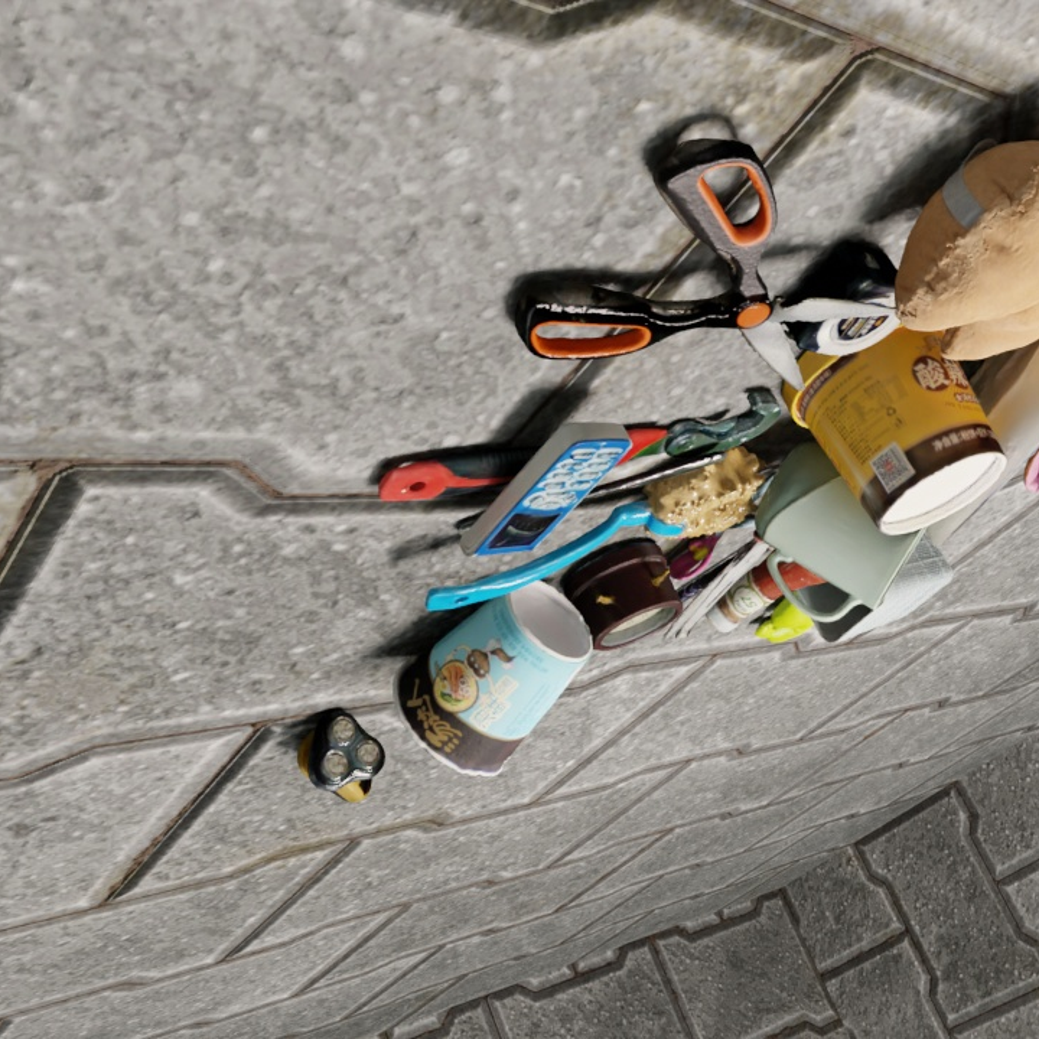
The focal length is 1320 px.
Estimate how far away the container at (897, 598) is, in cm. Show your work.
Edge pixels: (811, 619), (949, 563)
True size across the line of sight ≈ 13.2 cm
Size in the image = √((949 − 811)² + (619 − 563)²) = 149 px
Depth = focal length × true size / size in the image = 1320 × 13.2 / 149 = 116.9 cm
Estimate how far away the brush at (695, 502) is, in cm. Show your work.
Edge pixels: (428, 611), (762, 468)
True size across the line of sight ≈ 24.3 cm
Size in the image = √((762 − 428)² + (611 − 468)²) = 363 px
Depth = focal length × true size / size in the image = 1320 × 24.3 / 363 = 88.4 cm
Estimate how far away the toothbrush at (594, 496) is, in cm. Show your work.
Edge pixels: (455, 530), (722, 457)
True size across the line of sight ≈ 17.8 cm
Size in the image = √((722 − 455)² + (530 − 457)²) = 277 px
Depth = focal length × true size / size in the image = 1320 × 17.8 / 277 = 84.8 cm
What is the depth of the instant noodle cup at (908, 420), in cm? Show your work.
Edge pixels: (807, 352), (939, 519)
True size across the line of sight ≈ 13.9 cm
Size in the image = √((939 − 807)² + (519 − 352)²) = 213 px
Depth = focal length × true size / size in the image = 1320 × 13.9 / 213 = 86.1 cm
